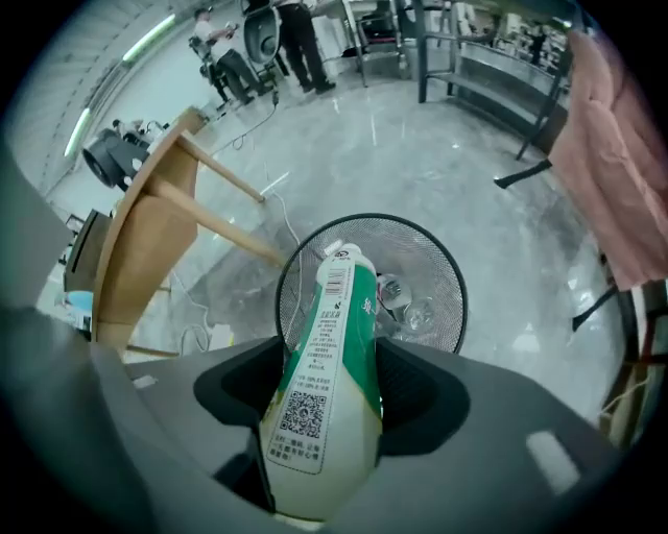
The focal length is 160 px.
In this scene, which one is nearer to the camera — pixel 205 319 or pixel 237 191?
pixel 205 319

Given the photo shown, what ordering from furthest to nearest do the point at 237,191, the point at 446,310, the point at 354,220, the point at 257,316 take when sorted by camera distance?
the point at 237,191 → the point at 257,316 → the point at 446,310 → the point at 354,220

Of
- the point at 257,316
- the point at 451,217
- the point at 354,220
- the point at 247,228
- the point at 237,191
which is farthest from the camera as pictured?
the point at 237,191

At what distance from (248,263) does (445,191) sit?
76.9 centimetres

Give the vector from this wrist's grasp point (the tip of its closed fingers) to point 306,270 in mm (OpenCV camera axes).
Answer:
(-71, -30, 390)

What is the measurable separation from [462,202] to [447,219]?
10.0cm

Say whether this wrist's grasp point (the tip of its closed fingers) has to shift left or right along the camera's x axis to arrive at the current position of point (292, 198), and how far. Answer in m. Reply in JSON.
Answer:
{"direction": "left", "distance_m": 0.152}

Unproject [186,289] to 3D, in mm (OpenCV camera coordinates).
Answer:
(-787, 143, 674)

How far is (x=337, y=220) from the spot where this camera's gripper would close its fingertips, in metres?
0.15

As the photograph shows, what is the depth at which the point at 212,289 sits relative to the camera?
1.993 feet

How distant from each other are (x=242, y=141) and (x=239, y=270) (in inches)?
46.46

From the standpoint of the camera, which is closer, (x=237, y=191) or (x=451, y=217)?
(x=451, y=217)

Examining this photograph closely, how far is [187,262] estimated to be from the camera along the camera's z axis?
0.74m

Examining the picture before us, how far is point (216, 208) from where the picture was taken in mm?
793

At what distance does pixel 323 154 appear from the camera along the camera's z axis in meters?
0.66

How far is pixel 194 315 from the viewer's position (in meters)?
0.60

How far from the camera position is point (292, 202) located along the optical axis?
611 millimetres

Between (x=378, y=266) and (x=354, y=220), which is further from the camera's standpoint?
(x=378, y=266)

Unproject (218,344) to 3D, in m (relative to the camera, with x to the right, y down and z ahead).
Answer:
(-0.448, 0.326, 0.510)

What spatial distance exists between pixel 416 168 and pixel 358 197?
0.858 feet

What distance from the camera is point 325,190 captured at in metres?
0.58

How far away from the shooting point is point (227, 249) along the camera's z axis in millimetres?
648

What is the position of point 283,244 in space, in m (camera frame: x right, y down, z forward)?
(-0.173, -0.068, 0.559)

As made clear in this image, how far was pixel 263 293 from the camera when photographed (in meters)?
0.52

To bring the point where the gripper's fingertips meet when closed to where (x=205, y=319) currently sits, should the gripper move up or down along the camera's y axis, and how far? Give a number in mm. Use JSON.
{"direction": "down", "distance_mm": 199}

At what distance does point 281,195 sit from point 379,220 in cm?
57.7

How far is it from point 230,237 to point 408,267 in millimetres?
454
